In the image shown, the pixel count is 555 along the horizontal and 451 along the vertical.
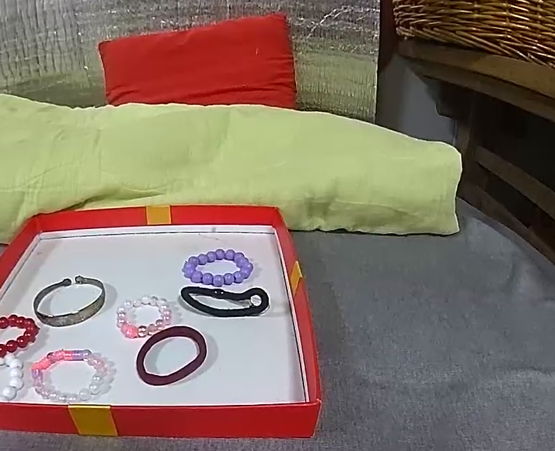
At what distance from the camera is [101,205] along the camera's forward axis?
446 mm

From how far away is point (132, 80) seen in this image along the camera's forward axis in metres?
0.898

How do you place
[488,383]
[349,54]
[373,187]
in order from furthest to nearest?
[349,54], [373,187], [488,383]

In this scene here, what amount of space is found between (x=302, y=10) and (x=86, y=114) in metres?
0.544

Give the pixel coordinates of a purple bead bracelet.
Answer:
[217,268]

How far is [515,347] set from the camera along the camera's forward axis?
34.1 centimetres

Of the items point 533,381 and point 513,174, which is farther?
point 513,174

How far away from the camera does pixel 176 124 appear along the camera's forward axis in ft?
1.722

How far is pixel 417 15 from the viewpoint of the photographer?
0.688 metres

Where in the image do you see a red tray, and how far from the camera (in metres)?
(120, 420), 0.213 metres

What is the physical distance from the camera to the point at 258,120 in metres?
0.547

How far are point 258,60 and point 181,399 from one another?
0.796 m

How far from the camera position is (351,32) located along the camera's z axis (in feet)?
3.074

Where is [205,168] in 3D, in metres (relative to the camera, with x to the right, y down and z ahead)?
(-0.079, -0.067, 0.497)

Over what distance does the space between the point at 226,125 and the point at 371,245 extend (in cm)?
22.8

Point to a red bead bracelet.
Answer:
(1, 339)

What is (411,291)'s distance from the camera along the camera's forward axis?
1.320ft

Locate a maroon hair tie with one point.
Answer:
(171, 355)

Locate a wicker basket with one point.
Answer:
[506,4]

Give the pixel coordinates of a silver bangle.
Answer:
(70, 302)

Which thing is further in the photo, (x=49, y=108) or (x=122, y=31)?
(x=122, y=31)

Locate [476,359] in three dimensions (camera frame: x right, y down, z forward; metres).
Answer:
(0.168, 0.095, 0.321)

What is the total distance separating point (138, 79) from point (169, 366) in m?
0.787
